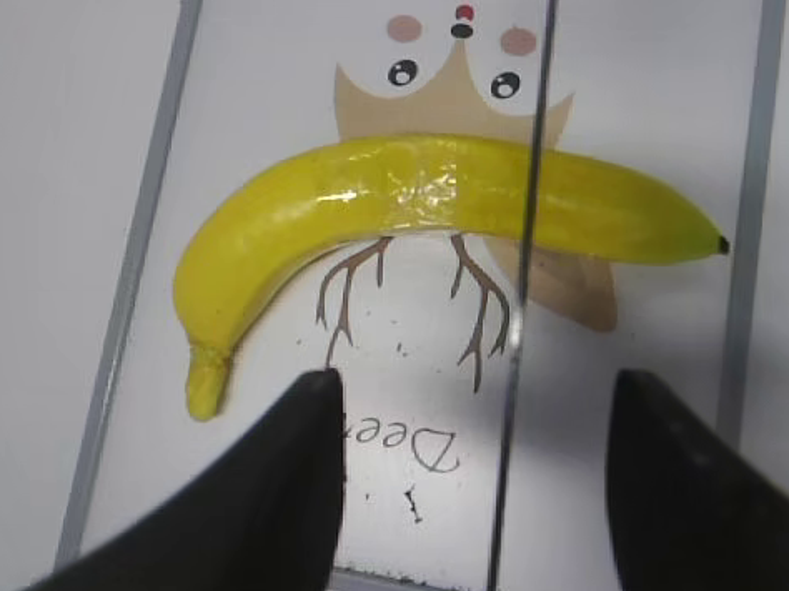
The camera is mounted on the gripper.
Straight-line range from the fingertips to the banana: 0.14 m.
